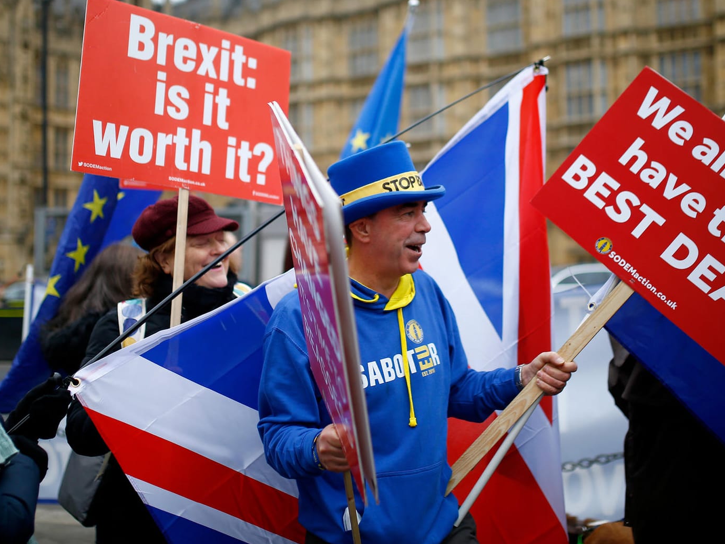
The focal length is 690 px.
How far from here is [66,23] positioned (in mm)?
33009

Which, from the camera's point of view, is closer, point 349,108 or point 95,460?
point 95,460

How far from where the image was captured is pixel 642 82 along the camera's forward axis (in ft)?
7.03

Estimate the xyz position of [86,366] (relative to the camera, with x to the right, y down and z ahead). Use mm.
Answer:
(-867, 296, 2148)

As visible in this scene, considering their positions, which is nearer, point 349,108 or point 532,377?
point 532,377

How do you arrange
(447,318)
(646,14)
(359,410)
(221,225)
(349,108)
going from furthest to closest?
(349,108), (646,14), (221,225), (447,318), (359,410)

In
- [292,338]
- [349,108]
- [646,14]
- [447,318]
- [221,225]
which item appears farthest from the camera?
[349,108]

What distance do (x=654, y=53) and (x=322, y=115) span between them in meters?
12.5

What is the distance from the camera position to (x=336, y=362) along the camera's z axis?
1354mm

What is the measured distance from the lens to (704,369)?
235 centimetres

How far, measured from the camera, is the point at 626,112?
2.17 m

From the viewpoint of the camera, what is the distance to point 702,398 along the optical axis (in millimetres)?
2328

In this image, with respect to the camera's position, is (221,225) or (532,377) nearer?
(532,377)

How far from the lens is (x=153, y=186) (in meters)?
3.11

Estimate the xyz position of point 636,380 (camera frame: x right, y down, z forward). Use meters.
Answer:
(1.07, 0.43, 2.71)

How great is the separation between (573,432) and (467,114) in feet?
73.9

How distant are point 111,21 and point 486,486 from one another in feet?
7.40

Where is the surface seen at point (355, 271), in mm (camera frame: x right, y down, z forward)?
(-20, -2, 2018)

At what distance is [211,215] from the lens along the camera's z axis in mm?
2792

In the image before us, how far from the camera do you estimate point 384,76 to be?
6.67 m

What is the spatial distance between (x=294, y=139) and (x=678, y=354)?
1598 mm

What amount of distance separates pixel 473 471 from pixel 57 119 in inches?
1373

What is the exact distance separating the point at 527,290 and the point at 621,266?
765 mm
